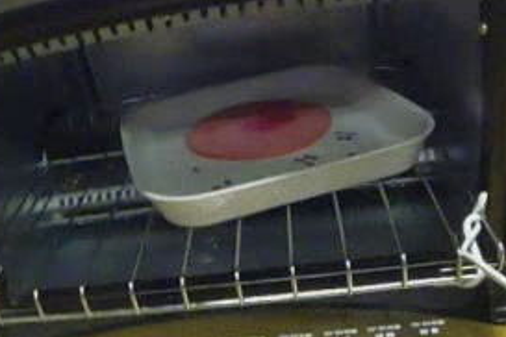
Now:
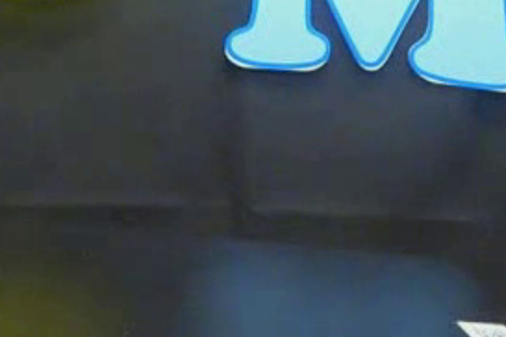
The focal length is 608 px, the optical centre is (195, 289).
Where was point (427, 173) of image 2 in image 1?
out of view
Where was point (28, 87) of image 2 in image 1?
out of view
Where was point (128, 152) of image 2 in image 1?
out of view
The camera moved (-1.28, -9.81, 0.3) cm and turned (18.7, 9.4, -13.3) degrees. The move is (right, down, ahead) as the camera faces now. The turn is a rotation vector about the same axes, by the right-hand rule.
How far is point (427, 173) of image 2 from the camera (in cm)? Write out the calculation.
In image 1: out of view, so can't triangulate
Depth by eye ~ 64.6 cm
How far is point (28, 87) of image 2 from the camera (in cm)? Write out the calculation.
In image 1: out of view, so can't triangulate
Depth by eye ~ 63.1 cm
